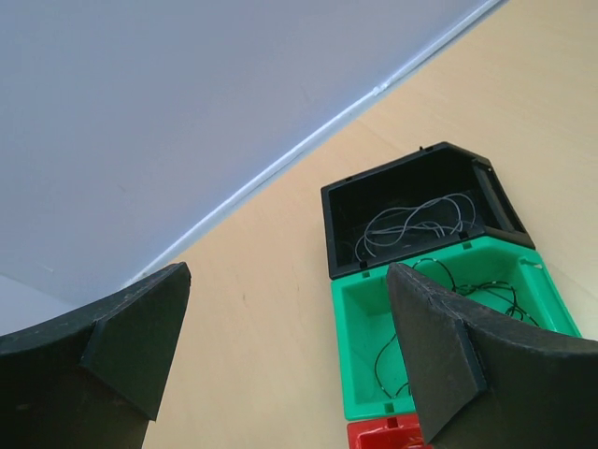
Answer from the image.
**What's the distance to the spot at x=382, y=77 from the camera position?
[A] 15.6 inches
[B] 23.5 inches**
[B]

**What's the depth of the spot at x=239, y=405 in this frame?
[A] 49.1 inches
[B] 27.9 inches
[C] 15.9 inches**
[C]

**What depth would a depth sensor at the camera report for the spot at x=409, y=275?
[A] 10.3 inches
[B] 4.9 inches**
[B]

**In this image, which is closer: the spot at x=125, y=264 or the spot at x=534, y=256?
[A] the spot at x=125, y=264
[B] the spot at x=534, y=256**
[B]

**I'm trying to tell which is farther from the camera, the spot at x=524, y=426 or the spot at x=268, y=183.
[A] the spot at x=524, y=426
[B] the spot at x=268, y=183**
[B]

